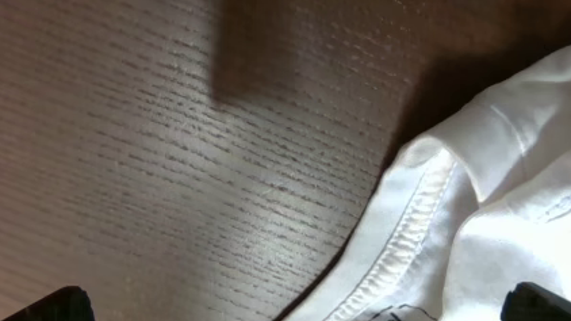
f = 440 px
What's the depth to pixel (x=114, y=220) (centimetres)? 16.6 cm, roughly.
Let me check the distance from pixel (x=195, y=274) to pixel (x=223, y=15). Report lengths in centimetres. It's about 10.1 cm.
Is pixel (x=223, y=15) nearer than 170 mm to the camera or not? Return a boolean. True
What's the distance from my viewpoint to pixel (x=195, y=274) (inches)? 6.9 in or so.
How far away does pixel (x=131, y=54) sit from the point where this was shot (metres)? Around 0.135 m.
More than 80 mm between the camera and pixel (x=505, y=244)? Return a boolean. True
